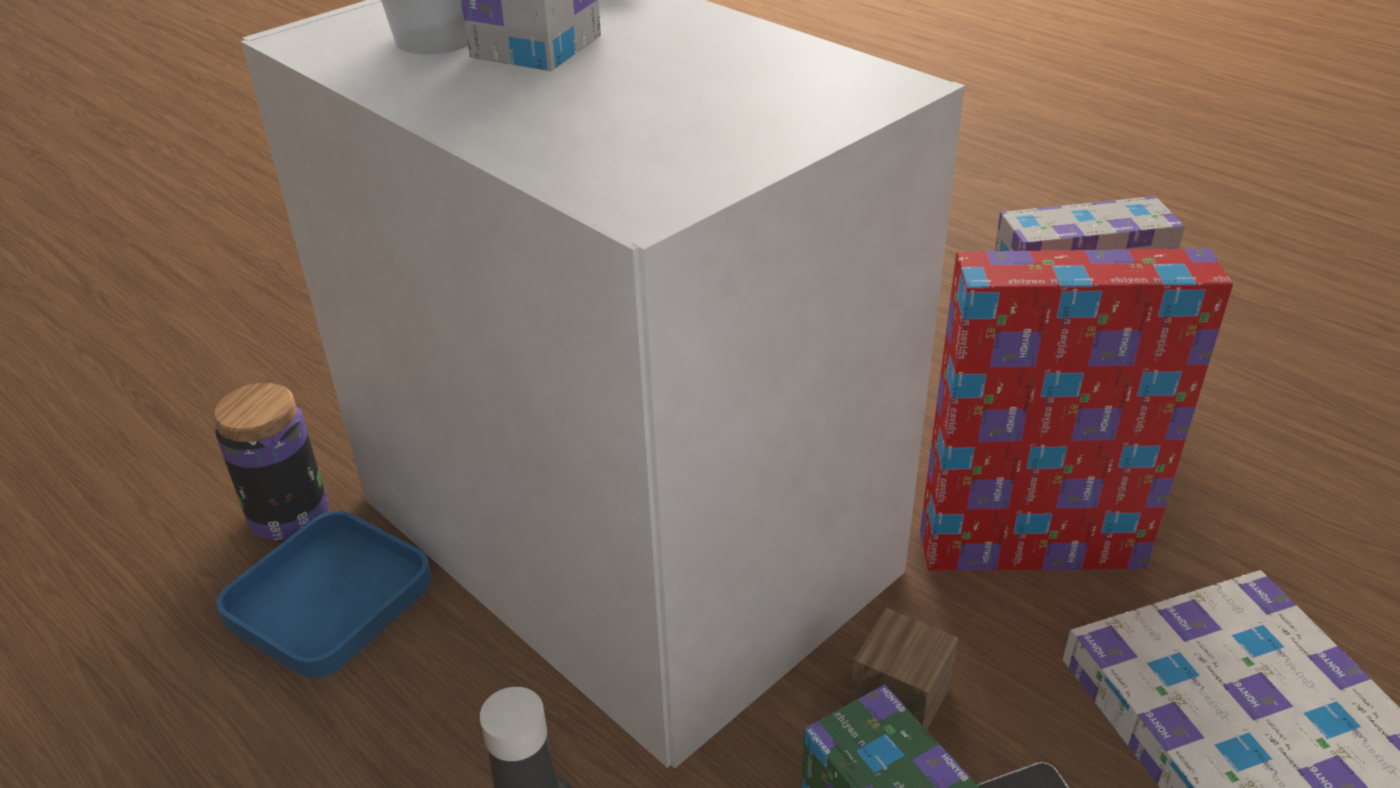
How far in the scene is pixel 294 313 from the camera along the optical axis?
1.373 meters

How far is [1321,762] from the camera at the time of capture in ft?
2.705

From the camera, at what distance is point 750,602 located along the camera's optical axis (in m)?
0.847

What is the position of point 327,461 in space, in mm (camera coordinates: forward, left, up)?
(1162, 370, -67)

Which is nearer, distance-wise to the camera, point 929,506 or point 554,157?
point 554,157

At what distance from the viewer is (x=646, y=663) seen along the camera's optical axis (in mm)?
819

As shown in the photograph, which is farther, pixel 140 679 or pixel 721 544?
pixel 140 679

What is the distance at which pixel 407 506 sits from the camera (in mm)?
1036

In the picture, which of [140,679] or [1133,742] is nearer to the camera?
[1133,742]

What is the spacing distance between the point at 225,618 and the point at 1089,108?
1.404 metres

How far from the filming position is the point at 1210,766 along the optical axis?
0.824 m

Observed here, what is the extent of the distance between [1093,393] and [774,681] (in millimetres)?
337

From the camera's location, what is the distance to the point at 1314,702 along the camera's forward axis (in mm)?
864

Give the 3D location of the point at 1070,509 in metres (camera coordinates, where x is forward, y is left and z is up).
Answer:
(0.980, -0.310, -0.097)

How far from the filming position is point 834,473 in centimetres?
85.4

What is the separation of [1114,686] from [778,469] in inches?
12.65

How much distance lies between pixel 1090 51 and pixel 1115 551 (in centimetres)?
120.0
